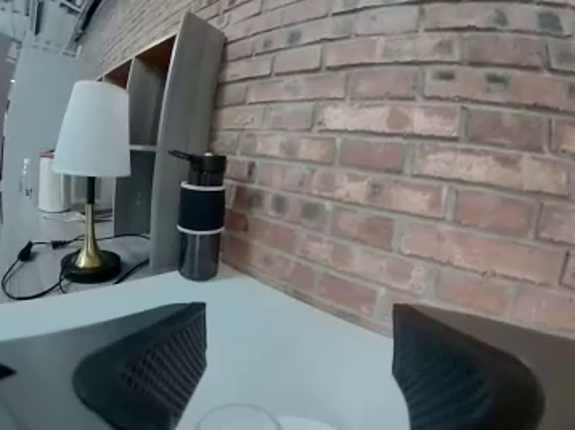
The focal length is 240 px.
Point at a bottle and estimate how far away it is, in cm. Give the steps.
Location: (201, 199)
Edges: (179, 215), (224, 215)
Size in pixels = 224 - 179 = 45 px
Actual size ≈ 8.6 cm
Depth = focal length * actual size / size in pixels = 240 * 8.6 / 45 = 45.9 cm
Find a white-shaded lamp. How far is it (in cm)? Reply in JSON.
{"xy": [95, 129], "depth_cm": 35.9}
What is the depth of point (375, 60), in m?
0.367
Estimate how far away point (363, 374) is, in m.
0.267
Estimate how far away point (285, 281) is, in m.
0.464
